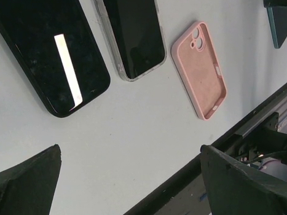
the bare black phone @ [38, 41] camera range:
20.9 centimetres
side offset the bare black phone @ [38, 41]:
left 8.0 centimetres
